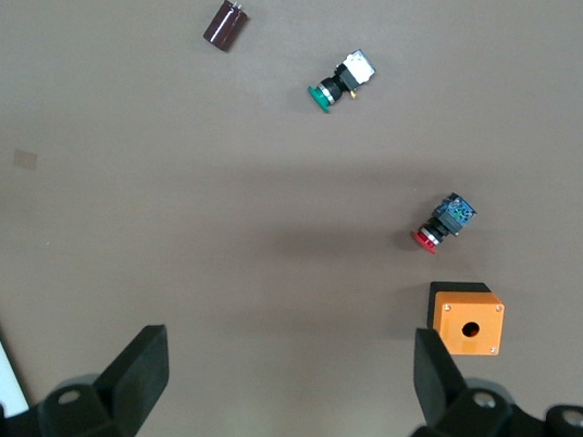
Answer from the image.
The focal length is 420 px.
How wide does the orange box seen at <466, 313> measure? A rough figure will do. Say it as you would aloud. four inches
